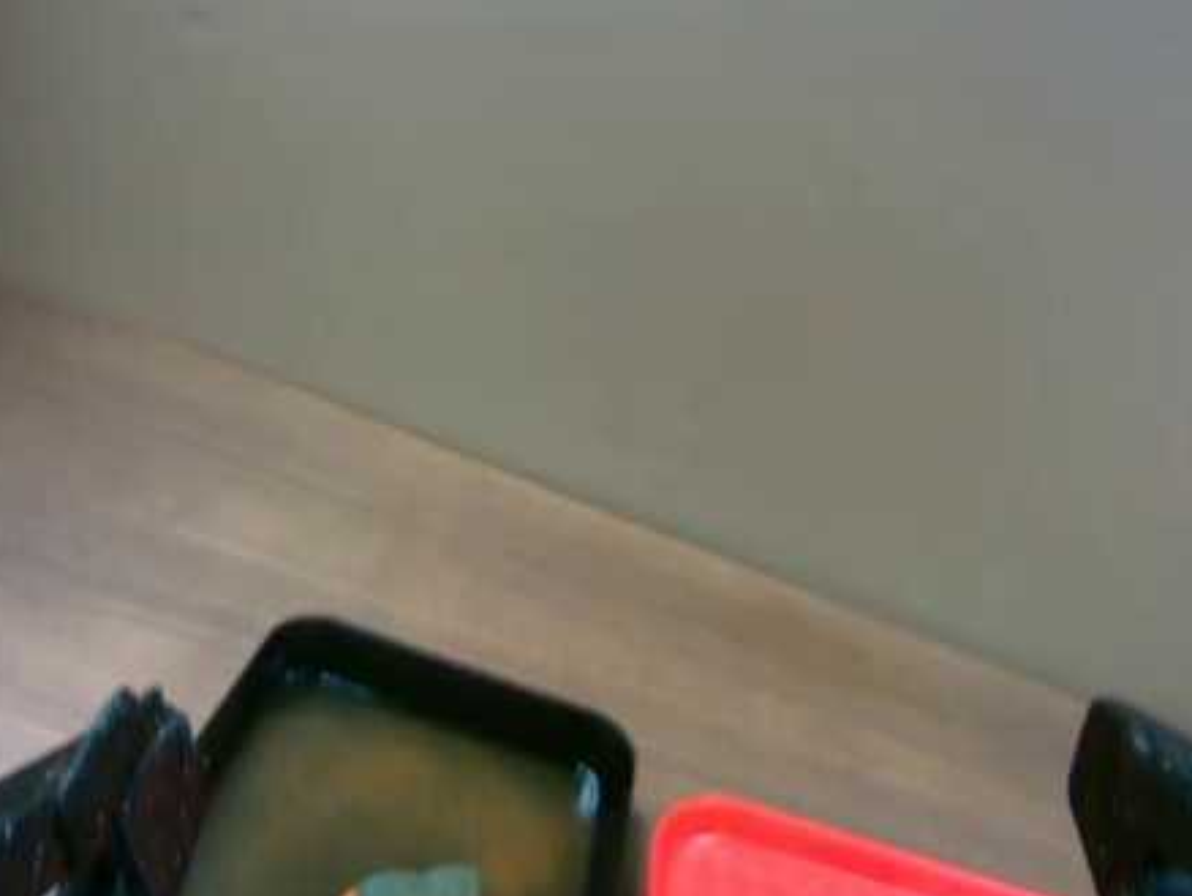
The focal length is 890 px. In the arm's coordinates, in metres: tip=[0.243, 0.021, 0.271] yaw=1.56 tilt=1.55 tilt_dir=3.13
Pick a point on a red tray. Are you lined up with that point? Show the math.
Red tray: at (752, 867)
Where the gripper would land, going straight down: below the picture
Offset right in the picture ≈ 0.174 m
Offset up in the picture ≈ 0.231 m
Picture right, in the arm's axes = (cos(yaw), sin(yaw)) = (cos(1.56), sin(1.56)) = (0.011, 1.000)
Picture up, in the arm's axes = (-sin(yaw), cos(yaw)) = (-1.000, 0.011)
Move = offset right × picture right + offset up × picture up = 0.174 × (0.011, 1.000) + 0.231 × (-1.000, 0.011) = (-0.229, 0.177) m
New position = tip + move = (0.243, 0.021) + (-0.229, 0.177) = (0.014, 0.198) m
Length of the move = √((-0.229)² + 0.177²) = 0.289 m
Lined up (within 0.02 m)? 0.289 ≥ 0.02, so no
